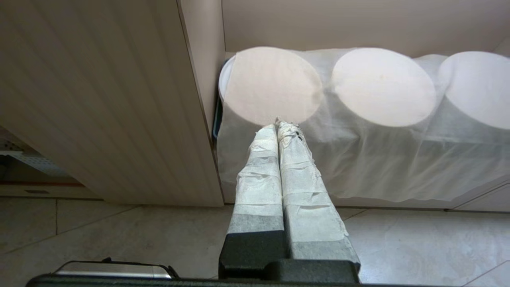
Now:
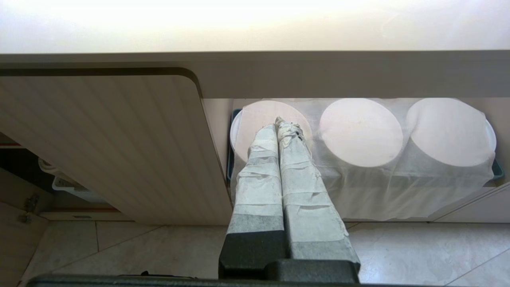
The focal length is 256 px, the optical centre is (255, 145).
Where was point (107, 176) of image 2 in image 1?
[48, 123]
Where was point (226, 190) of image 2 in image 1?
[212, 154]
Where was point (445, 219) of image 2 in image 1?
[467, 206]
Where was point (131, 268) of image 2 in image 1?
[95, 255]
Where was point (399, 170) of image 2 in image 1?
[432, 133]
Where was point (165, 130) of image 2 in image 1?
[113, 26]
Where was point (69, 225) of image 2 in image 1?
[24, 202]
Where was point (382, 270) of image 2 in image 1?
[394, 263]
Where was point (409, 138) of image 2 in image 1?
[444, 95]
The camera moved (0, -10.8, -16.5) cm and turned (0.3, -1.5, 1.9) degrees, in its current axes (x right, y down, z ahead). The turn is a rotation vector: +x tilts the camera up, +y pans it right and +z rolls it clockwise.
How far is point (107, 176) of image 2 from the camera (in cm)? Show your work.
Same point in image 1: (48, 123)
Lens distortion: small
With the camera's turn undone = (48, 123) rotated by (-0.3, 1.5, -1.9) degrees = (58, 131)
Parallax in x = 58 - 107 = -49 px
Pixels from centre = 58 - 255 = -197 px
Depth = (focal length * move right - pixels from centre * move ahead) / parallax = (256 * 0 - (-197) * (-16.5)) / (-49) = (0 - 3250.5) / (-49) = -3250.5 / (-49) = 66.3 cm
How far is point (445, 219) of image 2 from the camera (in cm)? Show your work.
Same point in image 1: (467, 206)
Lens distortion: small
With the camera's turn undone = (467, 206) rotated by (-0.3, 1.5, -1.9) degrees = (481, 201)
Parallax in x = 481 - 445 = 36 px
Pixels from centre = 481 - 255 = 226 px
Depth = (focal length * move right - pixels from centre * move ahead) / parallax = (256 * 0 - 226 * (-16.5)) / 36 = (0 - (-3729)) / 36 = 3729 / 36 = 103.6 cm
